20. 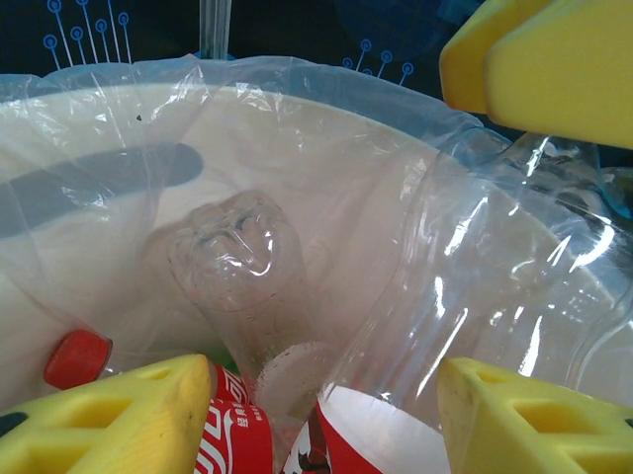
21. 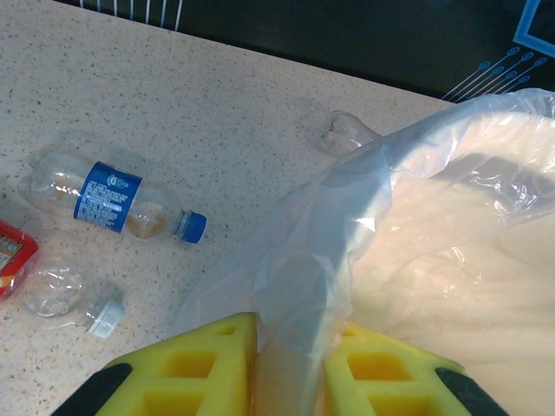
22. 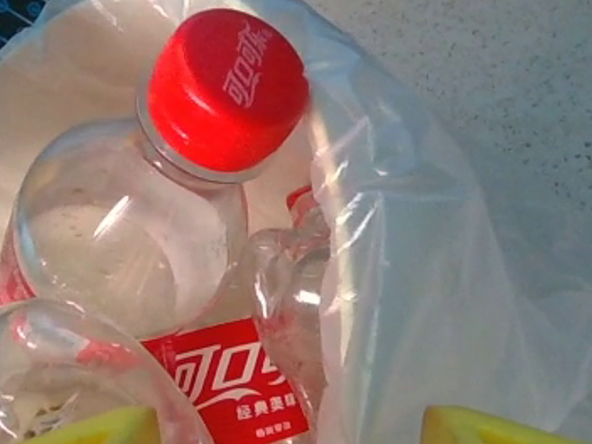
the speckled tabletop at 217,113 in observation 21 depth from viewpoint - 428 millimeters
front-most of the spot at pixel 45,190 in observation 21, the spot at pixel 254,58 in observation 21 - the spot at pixel 45,190 in observation 21
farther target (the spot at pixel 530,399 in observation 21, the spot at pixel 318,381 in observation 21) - the spot at pixel 530,399 in observation 21
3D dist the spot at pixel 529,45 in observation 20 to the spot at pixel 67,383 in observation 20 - 224 millimeters
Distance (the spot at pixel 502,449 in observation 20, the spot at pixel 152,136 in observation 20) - 147 millimeters
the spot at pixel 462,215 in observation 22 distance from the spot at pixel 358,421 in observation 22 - 40 millimeters
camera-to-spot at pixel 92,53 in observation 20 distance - 523 millimeters
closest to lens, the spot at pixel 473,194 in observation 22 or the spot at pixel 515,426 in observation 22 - the spot at pixel 515,426 in observation 22
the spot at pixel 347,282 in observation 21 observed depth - 76 millimeters
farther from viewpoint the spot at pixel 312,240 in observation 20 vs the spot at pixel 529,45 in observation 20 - the spot at pixel 312,240 in observation 20
